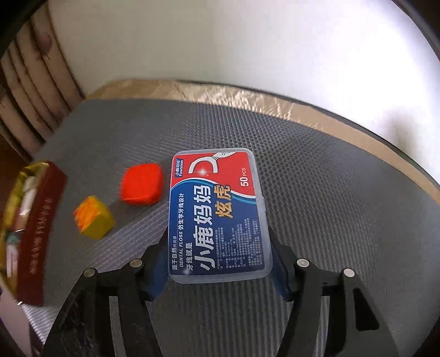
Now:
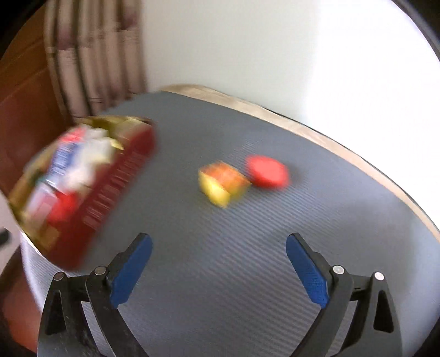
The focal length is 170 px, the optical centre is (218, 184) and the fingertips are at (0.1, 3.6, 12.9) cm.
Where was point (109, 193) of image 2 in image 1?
[37, 243]
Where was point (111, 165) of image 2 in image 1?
[33, 217]
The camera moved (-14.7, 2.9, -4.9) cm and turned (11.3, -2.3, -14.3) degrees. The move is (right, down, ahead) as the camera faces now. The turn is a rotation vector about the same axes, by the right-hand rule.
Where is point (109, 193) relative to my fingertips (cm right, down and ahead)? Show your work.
Same point in image 1: (37, 243)
Lens distortion: too large to triangulate
Depth ≈ 18.2 cm
Right of the camera ≈ -13.7 cm
Down from the camera ≈ 1.1 cm
From the fingertips = (right, down, depth) − fingertips = (-13.7, 1.1, 18.2) − (0.1, 3.6, 12.9) = (-13.8, -2.5, 5.3) cm
If I closed now, would that point be between the fingertips? no
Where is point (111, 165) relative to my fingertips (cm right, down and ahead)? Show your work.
Same point in image 1: (33, 217)
Lens distortion: too large to triangulate
Depth ≈ 18.2 cm
Right of the camera ≈ -13.5 cm
Down from the camera ≈ -2.4 cm
From the fingertips = (right, down, depth) − fingertips = (-13.5, -2.4, 18.2) − (0.1, 3.6, 12.9) = (-13.6, -6.0, 5.3) cm
If I closed now, would that point be between the fingertips? no
